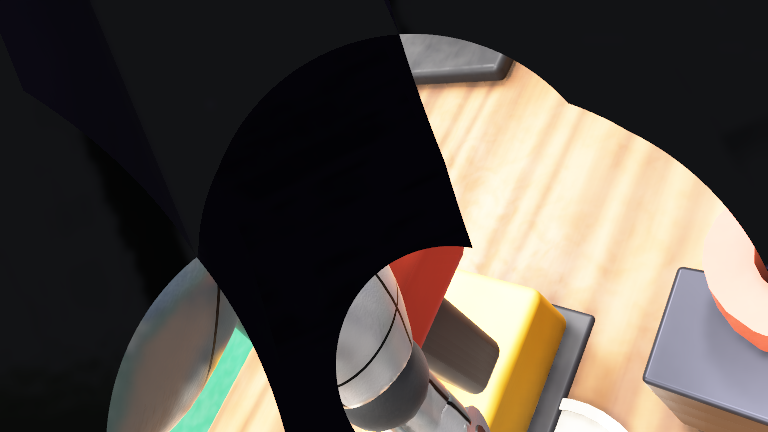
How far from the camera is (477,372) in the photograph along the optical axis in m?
0.305

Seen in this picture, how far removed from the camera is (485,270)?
58.7 centimetres

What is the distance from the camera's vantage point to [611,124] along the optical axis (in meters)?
0.583

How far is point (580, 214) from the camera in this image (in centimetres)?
55.1

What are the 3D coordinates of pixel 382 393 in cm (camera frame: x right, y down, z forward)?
(0.0, 3.6, 10.7)

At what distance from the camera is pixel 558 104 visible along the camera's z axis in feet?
2.110

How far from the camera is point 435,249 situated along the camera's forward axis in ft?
0.679

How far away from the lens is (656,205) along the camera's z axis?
1.665ft

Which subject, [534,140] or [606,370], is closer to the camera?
[606,370]

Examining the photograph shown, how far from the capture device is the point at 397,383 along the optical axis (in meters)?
0.108

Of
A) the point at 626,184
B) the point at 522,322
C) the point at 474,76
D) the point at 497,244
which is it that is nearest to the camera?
the point at 522,322

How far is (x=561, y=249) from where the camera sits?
545mm

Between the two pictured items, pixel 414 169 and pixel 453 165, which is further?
pixel 453 165

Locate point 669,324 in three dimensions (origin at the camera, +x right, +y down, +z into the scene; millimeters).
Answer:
(182, 69, 337)

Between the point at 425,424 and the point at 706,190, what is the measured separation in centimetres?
47.2

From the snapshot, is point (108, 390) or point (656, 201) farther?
point (656, 201)

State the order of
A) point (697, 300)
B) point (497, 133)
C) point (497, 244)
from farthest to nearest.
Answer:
point (497, 133)
point (497, 244)
point (697, 300)

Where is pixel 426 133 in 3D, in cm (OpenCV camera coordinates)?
(0.2, -0.3, 2.0)

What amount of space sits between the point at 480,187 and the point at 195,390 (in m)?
0.599

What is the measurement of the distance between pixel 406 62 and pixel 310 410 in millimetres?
13

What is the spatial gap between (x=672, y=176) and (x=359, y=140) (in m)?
0.567

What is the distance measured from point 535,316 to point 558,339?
0.182 ft

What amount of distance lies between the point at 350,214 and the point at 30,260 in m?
0.011
